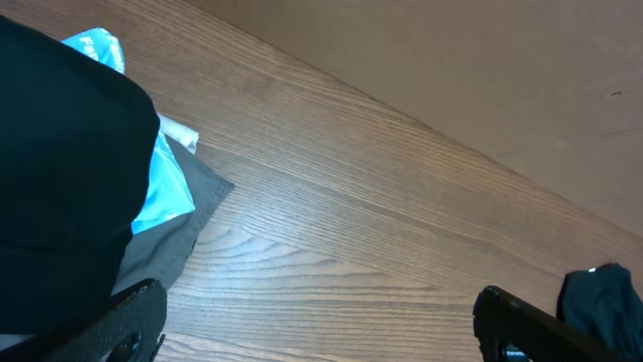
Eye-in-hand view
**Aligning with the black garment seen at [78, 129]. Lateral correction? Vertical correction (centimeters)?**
17.0 centimeters left, then 0.6 centimeters up

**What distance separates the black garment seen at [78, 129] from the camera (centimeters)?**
about 22.6 centimeters

